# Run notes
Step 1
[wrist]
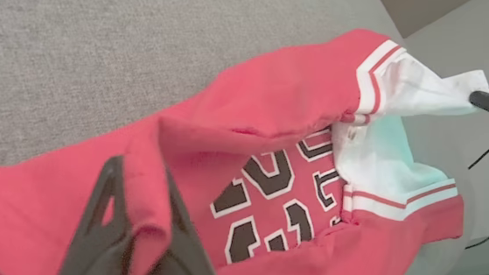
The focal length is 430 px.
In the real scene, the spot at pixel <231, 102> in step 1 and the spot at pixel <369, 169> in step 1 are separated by 14.4 cm, point to point.
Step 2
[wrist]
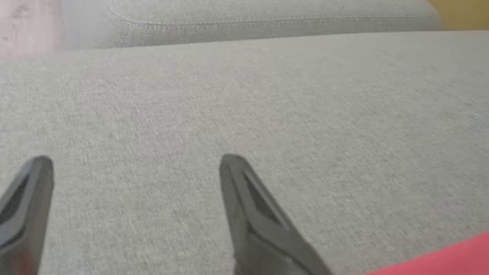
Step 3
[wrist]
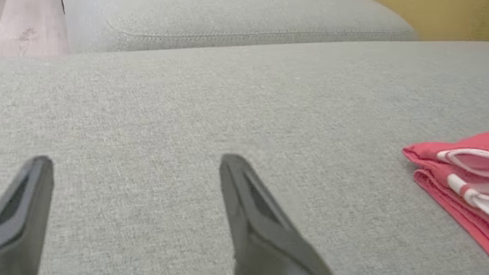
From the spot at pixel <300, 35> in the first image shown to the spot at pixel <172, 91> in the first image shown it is 20.9 cm.
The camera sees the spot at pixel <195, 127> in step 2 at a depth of 27.4 cm.
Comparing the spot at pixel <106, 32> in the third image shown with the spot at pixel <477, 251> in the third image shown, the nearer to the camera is the spot at pixel <477, 251> in the third image shown.
